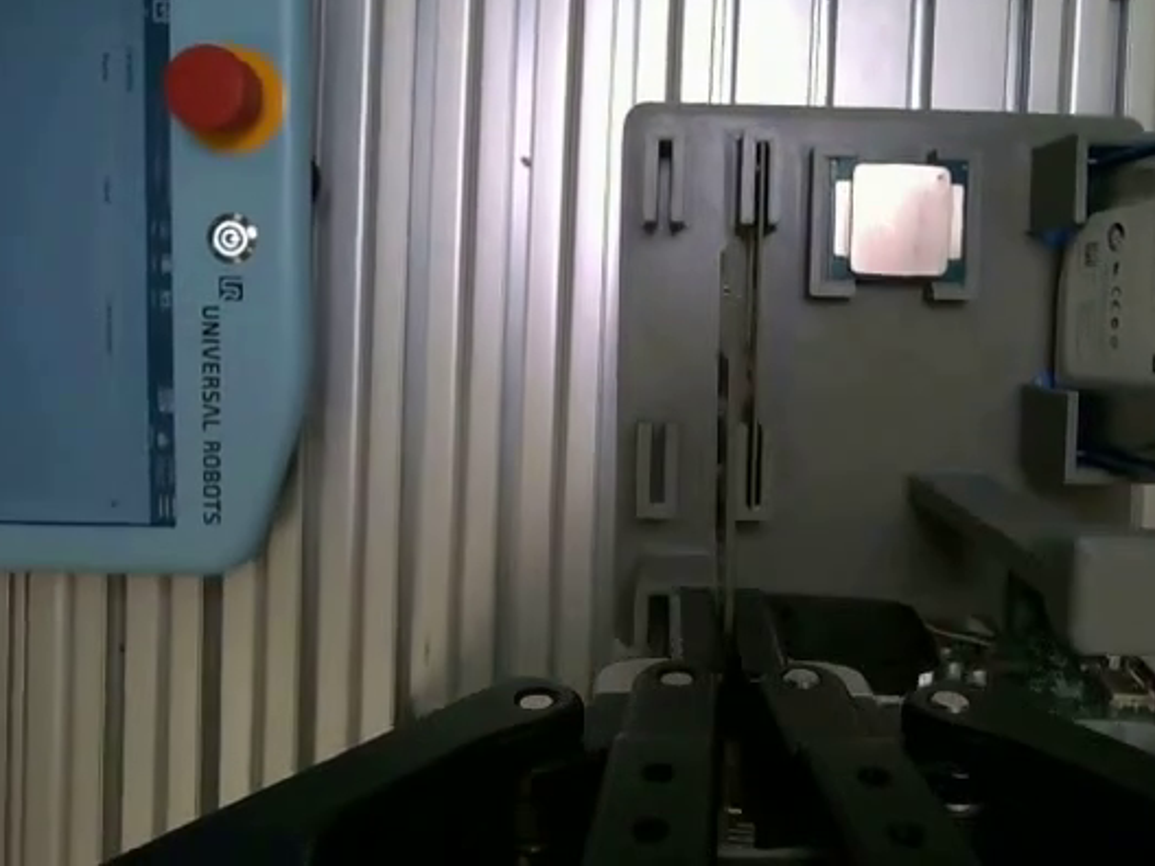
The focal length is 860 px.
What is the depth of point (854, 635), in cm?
29.2
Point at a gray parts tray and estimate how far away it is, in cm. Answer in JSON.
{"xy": [889, 379], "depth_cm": 34.0}
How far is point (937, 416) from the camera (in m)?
0.340
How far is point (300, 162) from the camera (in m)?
0.308
